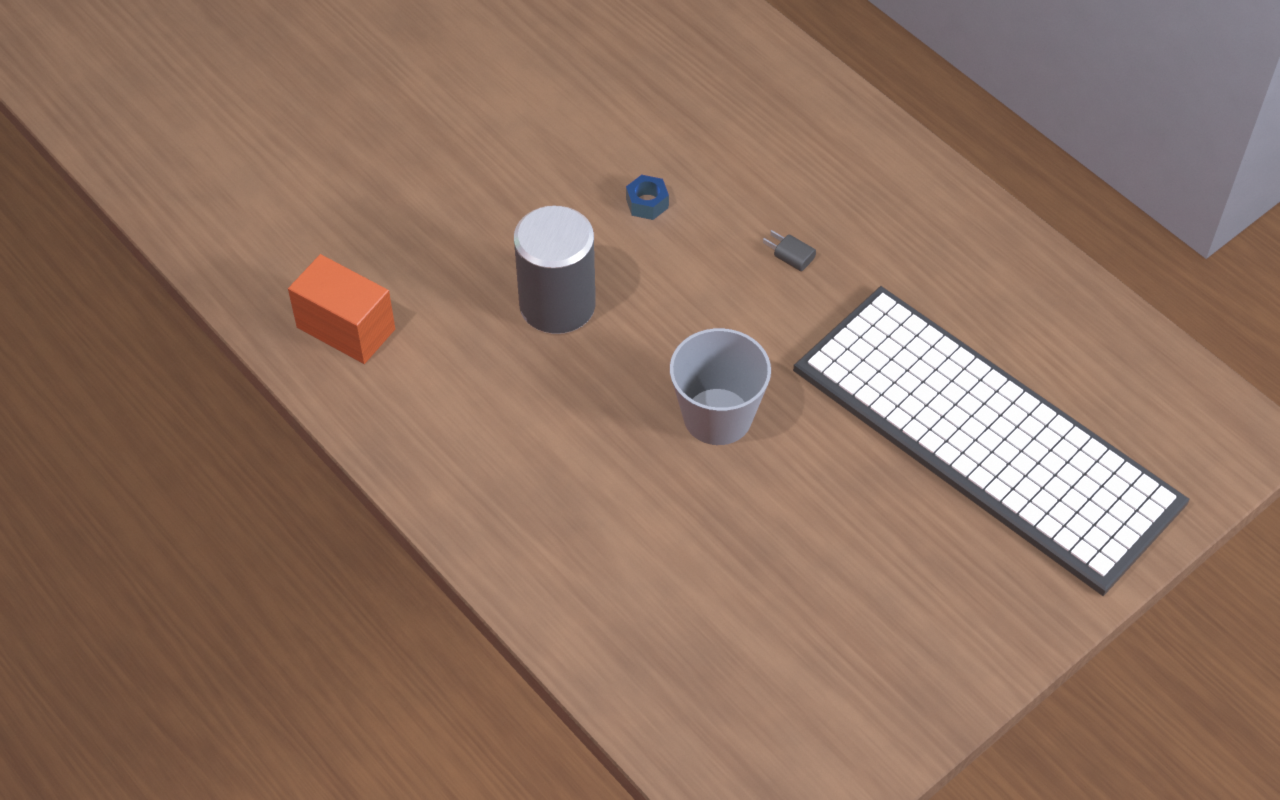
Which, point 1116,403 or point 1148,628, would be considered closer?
point 1116,403

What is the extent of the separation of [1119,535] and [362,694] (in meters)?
1.17

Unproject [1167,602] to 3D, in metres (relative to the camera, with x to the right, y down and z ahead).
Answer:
(0.703, 0.270, 2.703)

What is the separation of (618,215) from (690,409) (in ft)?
0.96

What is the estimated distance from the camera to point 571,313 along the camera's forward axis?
6.306 feet

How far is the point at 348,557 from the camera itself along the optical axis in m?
2.74

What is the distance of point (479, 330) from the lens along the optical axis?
1951mm

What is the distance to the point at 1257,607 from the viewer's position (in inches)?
106.23

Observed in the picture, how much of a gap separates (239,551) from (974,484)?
1250mm

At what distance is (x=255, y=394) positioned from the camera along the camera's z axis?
9.500 ft

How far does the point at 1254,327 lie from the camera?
116.73 inches

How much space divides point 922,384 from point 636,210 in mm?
345

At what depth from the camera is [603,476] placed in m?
1.85

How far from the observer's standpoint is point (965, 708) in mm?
1722

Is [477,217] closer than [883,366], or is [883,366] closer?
[883,366]

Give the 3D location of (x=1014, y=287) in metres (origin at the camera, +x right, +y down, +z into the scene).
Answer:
(0.366, -0.110, 1.981)

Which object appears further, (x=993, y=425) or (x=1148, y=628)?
(x=1148, y=628)
